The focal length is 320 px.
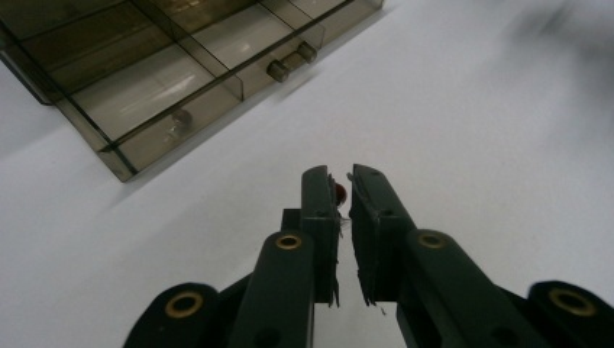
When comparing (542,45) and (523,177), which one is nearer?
(523,177)

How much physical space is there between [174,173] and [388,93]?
143 millimetres

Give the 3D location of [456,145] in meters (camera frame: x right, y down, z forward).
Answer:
(0.094, -0.018, 0.197)

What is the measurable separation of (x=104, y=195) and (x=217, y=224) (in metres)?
0.058

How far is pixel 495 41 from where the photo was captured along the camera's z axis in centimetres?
25.2

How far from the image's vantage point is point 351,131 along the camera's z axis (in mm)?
192

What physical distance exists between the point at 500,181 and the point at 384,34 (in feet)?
0.445

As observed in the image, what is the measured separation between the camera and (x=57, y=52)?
6.23 inches

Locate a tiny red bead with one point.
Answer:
(341, 192)

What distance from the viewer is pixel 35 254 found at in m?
0.138

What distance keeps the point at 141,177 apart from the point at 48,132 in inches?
2.28

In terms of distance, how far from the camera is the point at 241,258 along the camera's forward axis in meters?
0.149

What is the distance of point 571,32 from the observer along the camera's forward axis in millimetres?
271

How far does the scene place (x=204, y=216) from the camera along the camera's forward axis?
0.156 metres

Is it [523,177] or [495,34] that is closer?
[523,177]

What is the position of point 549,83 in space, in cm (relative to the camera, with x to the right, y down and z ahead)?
(18.4, -6.9, 23.6)

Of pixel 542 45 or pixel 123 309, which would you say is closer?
pixel 123 309

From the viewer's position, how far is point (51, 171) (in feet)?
0.514
